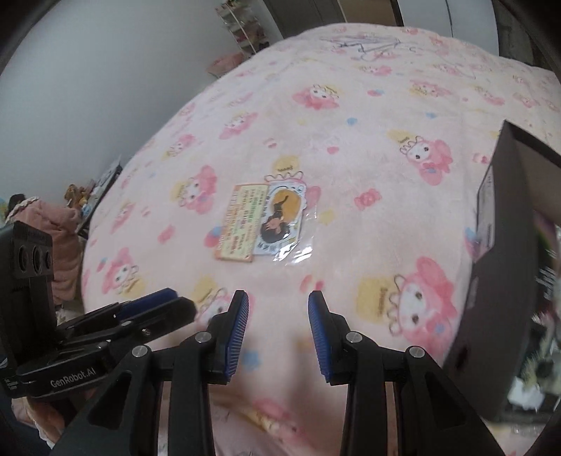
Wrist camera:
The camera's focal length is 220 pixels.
How long would a straight line from the surface at <173, 309> to the surface at <448, 210> be?
(A) 18 centimeters
(B) 27 centimeters
B

Of the surface at <198, 168> and the surface at <223, 340>, which is a longer way from the camera?
(A) the surface at <198, 168>
(B) the surface at <223, 340>
A

Would the surface at <318, 137> be more than 20 centimeters from the camera in this shot?
(A) No
(B) Yes
B

Let me check the distance from the surface at <198, 168> to the surface at <355, 302>.
(A) 33 centimeters
(B) 16 centimeters
(C) 7 centimeters
(D) 4 centimeters
A

please estimate depth for the surface at <448, 210>
(A) 18 centimeters
(B) 10 centimeters
(C) 5 centimeters
(D) 3 centimeters
A

